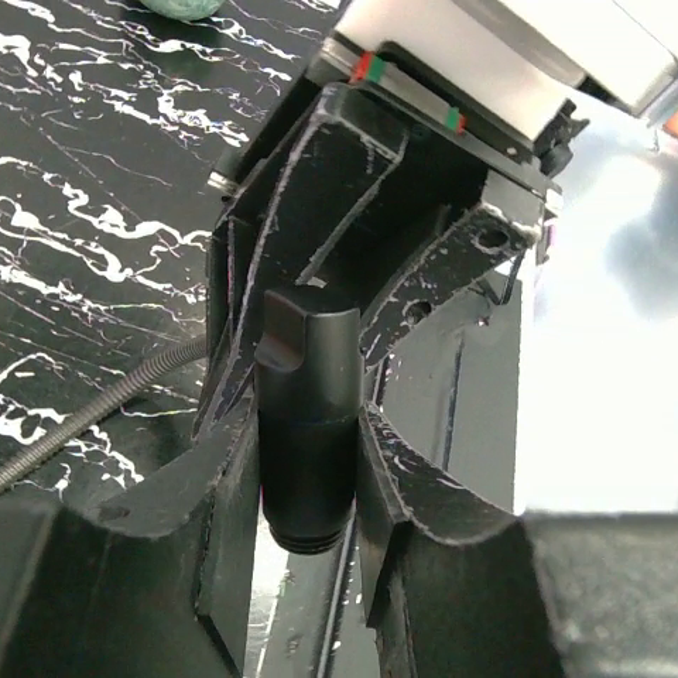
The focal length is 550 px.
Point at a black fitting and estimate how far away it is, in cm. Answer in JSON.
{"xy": [308, 380], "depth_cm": 11.8}
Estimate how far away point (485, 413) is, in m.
0.448
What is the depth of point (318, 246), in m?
0.149
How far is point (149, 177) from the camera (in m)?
0.455
